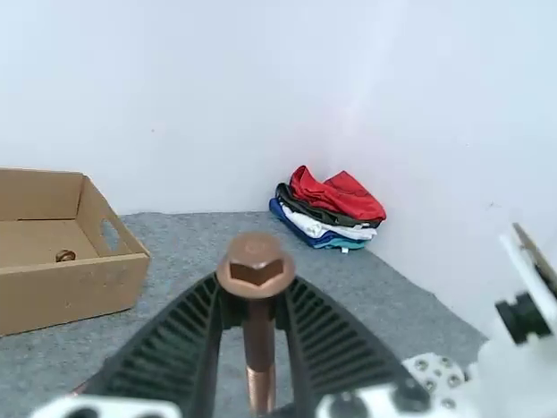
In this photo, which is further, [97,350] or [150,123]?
[150,123]

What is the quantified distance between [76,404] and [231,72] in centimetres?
60.0

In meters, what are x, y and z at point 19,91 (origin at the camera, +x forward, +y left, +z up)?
(0.447, 0.287, 0.130)

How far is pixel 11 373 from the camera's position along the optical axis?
0.31 metres

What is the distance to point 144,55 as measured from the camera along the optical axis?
0.52 meters

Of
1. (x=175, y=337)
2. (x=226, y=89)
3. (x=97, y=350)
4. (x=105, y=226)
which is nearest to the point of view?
(x=175, y=337)

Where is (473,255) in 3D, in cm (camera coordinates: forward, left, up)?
(67.5, -32.5, -7.8)

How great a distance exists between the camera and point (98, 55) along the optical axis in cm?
48.5

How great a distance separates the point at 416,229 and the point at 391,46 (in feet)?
1.15

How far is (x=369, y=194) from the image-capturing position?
819 millimetres

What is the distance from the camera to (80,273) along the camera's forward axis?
34.5 centimetres

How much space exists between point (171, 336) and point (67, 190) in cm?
47.8

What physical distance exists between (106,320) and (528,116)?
63.2 centimetres

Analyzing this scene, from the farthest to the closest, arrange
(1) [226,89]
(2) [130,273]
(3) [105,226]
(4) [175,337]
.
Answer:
(1) [226,89] > (3) [105,226] > (2) [130,273] > (4) [175,337]

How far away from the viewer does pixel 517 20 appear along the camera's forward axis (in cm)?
61.0

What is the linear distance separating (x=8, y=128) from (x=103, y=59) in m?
0.13

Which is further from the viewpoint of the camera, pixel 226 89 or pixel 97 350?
pixel 226 89

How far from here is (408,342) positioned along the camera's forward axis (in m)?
0.56

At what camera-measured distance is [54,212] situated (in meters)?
0.50

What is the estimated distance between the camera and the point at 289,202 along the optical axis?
2.513ft

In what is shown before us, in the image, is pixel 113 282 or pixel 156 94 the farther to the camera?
pixel 156 94

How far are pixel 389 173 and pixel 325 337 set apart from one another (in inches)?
28.75

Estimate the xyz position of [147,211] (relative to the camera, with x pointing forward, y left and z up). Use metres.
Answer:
(0.630, 0.205, -0.004)
